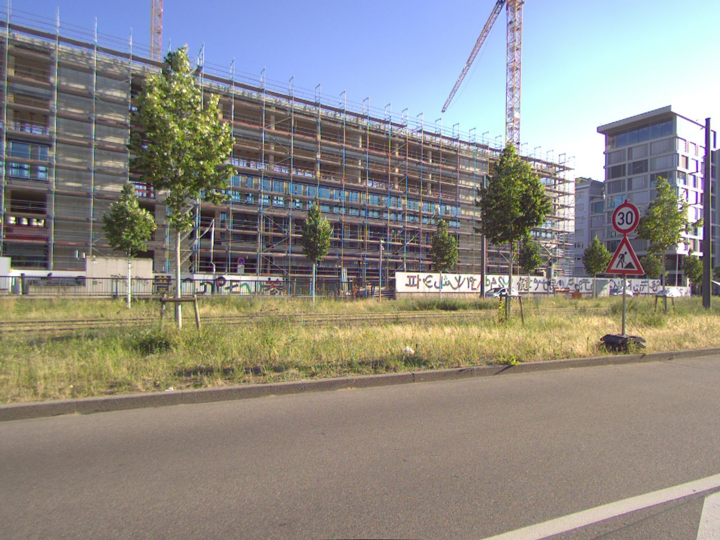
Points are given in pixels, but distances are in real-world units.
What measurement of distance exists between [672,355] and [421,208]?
4784 centimetres

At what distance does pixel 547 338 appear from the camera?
10001 millimetres

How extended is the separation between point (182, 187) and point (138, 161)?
3.85 feet

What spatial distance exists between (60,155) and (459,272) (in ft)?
132

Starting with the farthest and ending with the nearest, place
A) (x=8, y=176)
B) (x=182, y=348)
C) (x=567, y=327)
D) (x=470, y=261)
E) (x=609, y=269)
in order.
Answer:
(x=470, y=261)
(x=8, y=176)
(x=567, y=327)
(x=609, y=269)
(x=182, y=348)

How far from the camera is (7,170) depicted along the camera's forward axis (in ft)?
117

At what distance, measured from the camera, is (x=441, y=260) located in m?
33.0

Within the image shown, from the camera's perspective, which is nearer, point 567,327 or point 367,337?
point 367,337

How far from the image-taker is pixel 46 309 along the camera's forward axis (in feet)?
62.9

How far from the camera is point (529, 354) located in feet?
24.9

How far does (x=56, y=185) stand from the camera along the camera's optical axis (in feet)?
123

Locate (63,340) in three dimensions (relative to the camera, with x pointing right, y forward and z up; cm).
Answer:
(-586, 893, -135)

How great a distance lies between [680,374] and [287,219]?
43496 millimetres

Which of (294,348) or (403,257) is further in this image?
(403,257)

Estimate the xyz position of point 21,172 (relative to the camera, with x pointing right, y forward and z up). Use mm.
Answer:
(-26779, 35894, 7421)

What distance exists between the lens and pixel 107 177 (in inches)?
1552

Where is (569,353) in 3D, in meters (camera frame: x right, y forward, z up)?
(3.74, 7.81, -1.43)

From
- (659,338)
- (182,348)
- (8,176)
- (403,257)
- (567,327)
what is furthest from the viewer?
(403,257)

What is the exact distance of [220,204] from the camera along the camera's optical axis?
140 ft

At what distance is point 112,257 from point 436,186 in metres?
44.0

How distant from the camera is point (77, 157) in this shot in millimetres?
38313

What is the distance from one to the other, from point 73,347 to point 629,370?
9.99 meters

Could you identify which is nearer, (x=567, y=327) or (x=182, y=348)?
(x=182, y=348)
